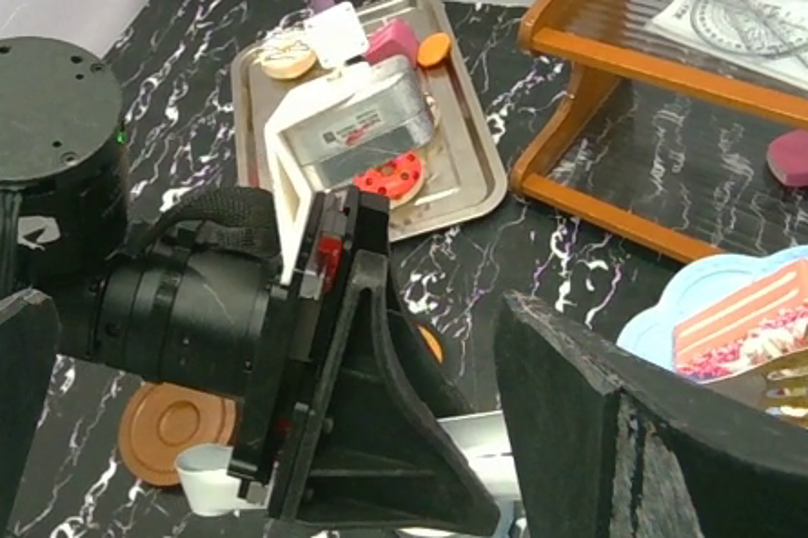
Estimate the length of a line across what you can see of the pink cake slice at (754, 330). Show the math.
Actual span ~ 3.4 cm
Endpoints: (736, 292), (769, 359)
Apparent span = sqrt((769 - 736)**2 + (359 - 292)**2) = 75 px
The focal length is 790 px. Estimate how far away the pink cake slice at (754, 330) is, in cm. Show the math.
Distance from the camera = focal length * actual span / apparent span = 790 * 3.4 / 75 = 35.8 cm
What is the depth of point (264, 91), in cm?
91.5
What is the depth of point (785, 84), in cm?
51.5
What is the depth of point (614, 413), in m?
0.093
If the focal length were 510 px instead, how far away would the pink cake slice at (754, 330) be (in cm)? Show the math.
Distance from the camera = focal length * actual span / apparent span = 510 * 3.4 / 75 = 23.1 cm
